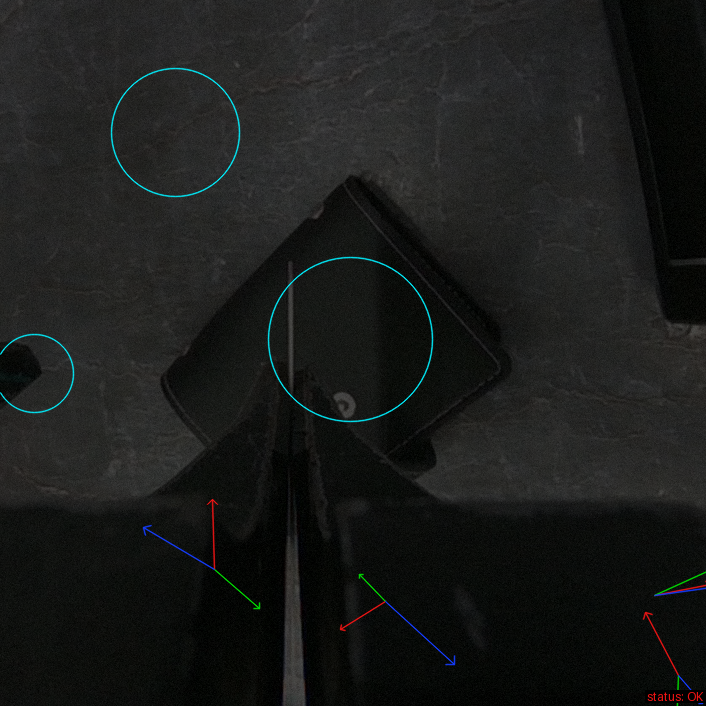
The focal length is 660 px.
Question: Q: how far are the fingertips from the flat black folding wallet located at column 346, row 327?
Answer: 0.071 m

